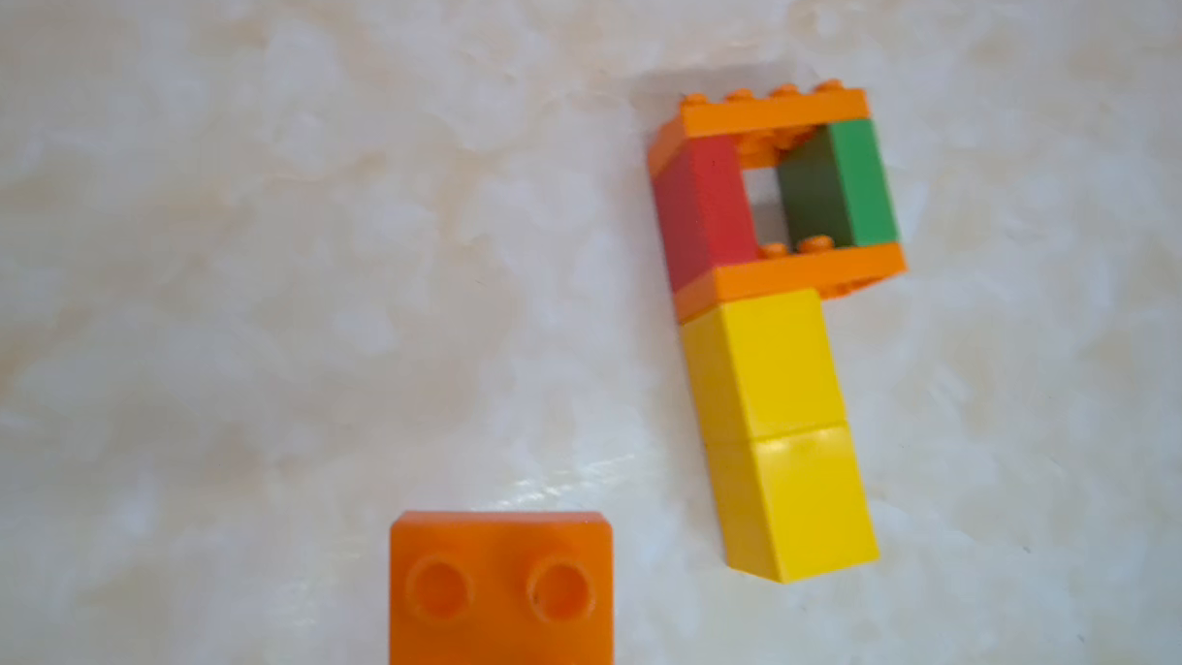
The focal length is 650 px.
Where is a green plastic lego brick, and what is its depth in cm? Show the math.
Pixel: (836, 199)
Edge pixels: (822, 128), (846, 247)
Size in pixels = sqrt((846 - 822)^2 + (247 - 128)^2) = 121 px
Physical size ≈ 3.7 cm
Distance from the camera = focal length * physical size / size in pixels = 650 * 3.7 / 121 = 19.9 cm
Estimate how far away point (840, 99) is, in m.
0.210
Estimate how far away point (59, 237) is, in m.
0.200
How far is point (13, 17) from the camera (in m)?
0.208
